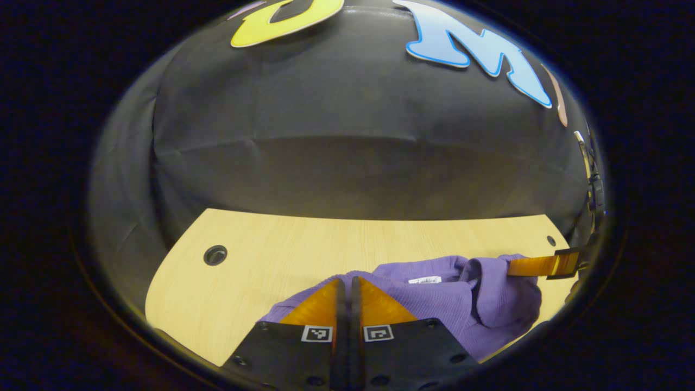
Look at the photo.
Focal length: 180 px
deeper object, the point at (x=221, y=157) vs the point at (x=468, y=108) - The point at (x=221, y=157).
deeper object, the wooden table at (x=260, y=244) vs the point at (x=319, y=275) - The wooden table at (x=260, y=244).
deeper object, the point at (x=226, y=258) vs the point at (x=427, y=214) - The point at (x=427, y=214).
